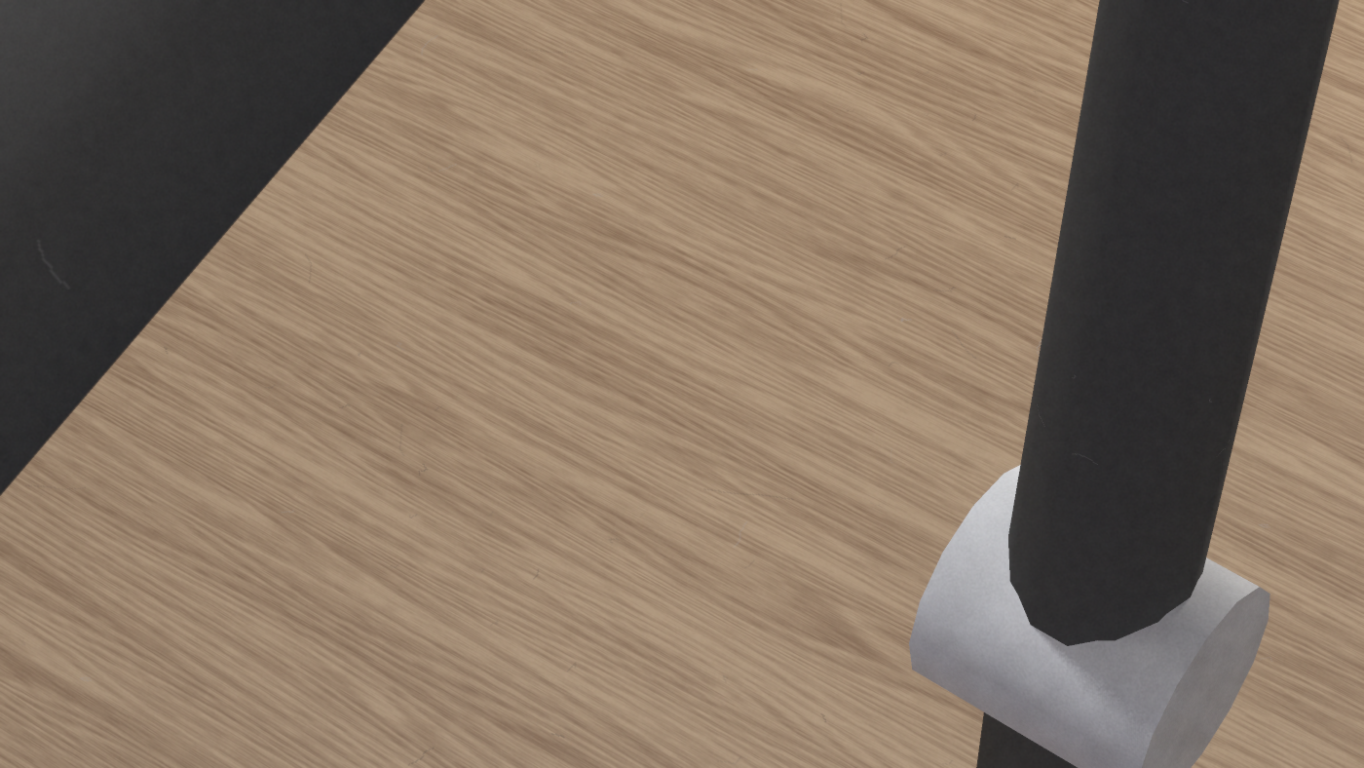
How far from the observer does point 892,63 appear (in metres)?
1.201

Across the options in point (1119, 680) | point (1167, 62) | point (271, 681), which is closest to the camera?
point (1167, 62)

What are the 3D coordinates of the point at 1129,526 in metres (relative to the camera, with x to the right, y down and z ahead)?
(0.109, 0.035, 0.744)

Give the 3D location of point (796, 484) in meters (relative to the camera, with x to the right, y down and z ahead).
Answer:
(0.039, 0.035, 1.050)

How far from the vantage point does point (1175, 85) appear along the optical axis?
2.134 ft

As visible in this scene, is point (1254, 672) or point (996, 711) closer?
point (996, 711)

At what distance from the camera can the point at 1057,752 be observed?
2.614 feet

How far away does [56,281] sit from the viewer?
0.334 m

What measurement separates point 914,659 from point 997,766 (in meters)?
0.044

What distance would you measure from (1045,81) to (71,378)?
0.886 meters

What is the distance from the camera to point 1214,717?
2.669ft

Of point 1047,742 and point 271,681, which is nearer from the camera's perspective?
point 1047,742

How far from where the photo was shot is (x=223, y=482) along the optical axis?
104.8cm

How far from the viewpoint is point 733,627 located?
100.7cm

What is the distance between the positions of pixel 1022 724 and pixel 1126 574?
6.3cm

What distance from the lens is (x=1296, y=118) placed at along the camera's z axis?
0.664m

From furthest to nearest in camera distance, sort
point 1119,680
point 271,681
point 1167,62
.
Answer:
point 271,681
point 1119,680
point 1167,62

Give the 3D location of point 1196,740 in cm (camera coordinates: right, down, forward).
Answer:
(13.6, 9.4, 80.9)

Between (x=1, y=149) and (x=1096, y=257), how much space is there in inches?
15.82

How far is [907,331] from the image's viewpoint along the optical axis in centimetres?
110.1

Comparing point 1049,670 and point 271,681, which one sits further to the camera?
point 271,681

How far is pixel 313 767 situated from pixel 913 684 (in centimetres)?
19.5
